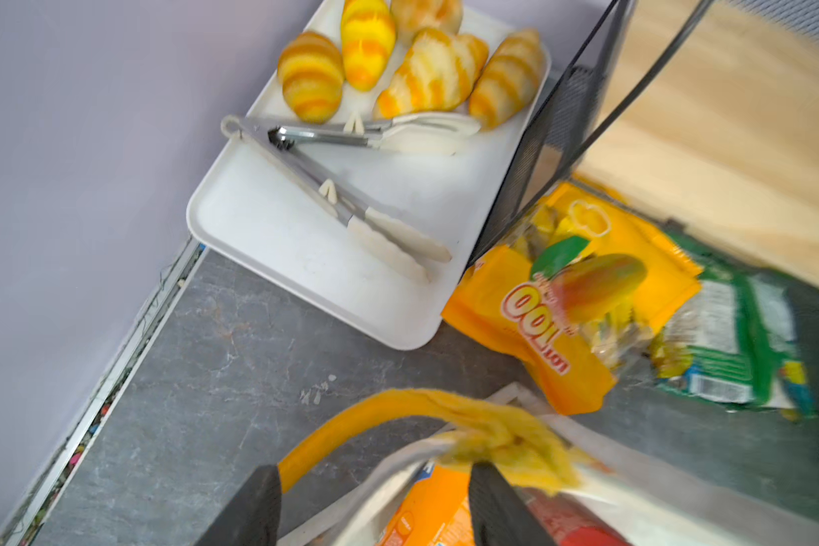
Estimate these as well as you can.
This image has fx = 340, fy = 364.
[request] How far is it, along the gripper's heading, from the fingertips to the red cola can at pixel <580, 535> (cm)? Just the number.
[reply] 6
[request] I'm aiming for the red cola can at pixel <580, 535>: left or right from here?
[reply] right
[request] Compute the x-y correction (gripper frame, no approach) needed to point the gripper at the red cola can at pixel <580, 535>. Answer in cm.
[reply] 13 right and 12 down
